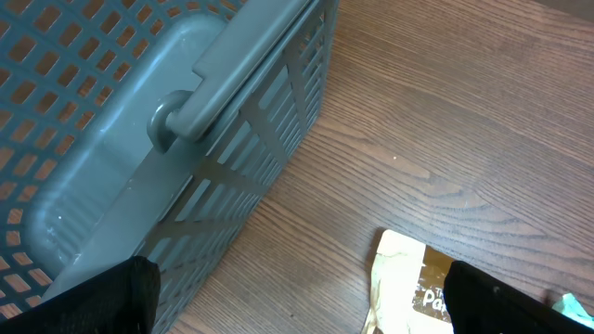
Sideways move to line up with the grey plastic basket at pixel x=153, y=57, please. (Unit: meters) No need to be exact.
Left 0.19 m.

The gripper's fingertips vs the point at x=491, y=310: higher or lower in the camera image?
Higher.

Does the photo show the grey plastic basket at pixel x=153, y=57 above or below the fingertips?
Above.

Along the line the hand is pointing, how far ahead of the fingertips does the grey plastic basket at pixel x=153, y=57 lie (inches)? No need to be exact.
14 in.

